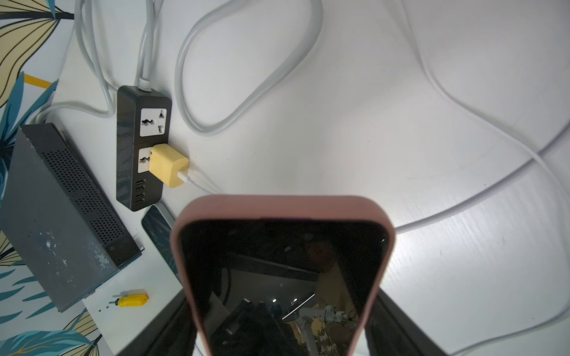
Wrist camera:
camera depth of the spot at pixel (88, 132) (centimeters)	36.5
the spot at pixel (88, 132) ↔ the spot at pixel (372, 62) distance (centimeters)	47.3
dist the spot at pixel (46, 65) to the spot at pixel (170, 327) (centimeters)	52.7
